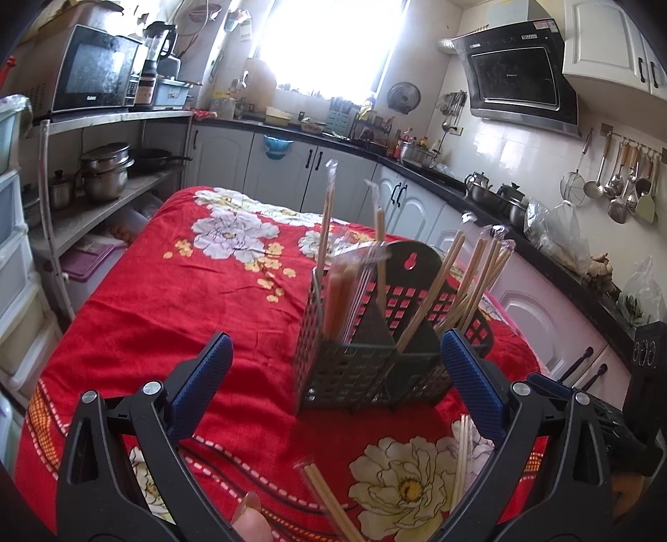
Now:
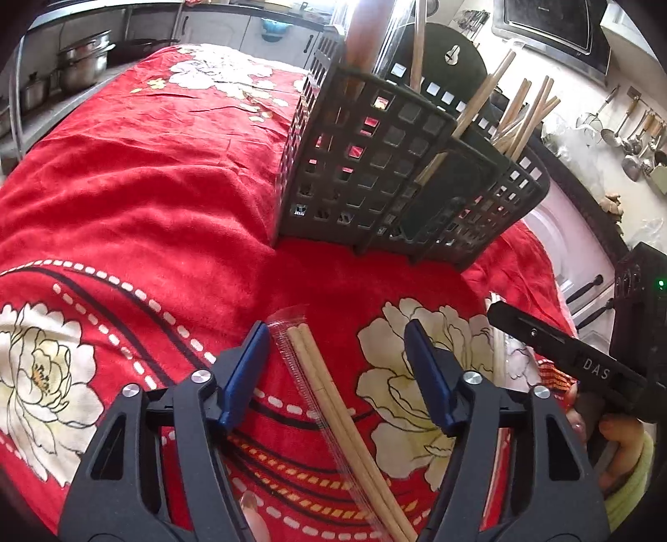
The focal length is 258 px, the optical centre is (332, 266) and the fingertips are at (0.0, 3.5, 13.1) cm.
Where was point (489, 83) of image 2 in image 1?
[443, 271]
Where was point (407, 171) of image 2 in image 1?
[374, 374]
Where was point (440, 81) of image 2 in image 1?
[403, 283]
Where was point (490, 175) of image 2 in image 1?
[434, 360]
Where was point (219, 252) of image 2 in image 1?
[264, 423]
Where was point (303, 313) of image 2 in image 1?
[313, 458]
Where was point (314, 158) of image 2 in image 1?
[315, 379]
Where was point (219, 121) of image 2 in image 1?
[244, 305]
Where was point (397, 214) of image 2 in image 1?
[374, 390]
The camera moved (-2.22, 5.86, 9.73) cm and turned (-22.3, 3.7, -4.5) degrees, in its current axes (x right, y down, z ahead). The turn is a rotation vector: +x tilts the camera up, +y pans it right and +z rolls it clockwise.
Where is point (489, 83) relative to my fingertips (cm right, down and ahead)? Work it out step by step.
Match in image 1: (443, 271)
Lens distortion: too large to triangulate
Depth: about 12.3 cm
Right of the camera: about 11.2 cm
Down from the camera: about -13.1 cm
From the fingertips = (right, down, depth) - fingertips = (11.2, -13.1, 12.3) - (0.0, 3.5, 13.1) = (11.2, -16.6, -0.8) cm
Between the fingers? no
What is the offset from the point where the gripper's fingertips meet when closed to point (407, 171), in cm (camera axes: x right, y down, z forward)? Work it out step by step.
Match in image 1: (374, 374)
Lens distortion: too large to triangulate
Depth: about 12.3 cm
Right of the camera: about 3.9 cm
Down from the camera: about -4.9 cm
From the fingertips = (right, down, depth) - fingertips = (3.9, -4.9, 12.3) - (0.0, 3.5, 13.1) = (3.9, -8.4, -0.8) cm
Between the fingers? no
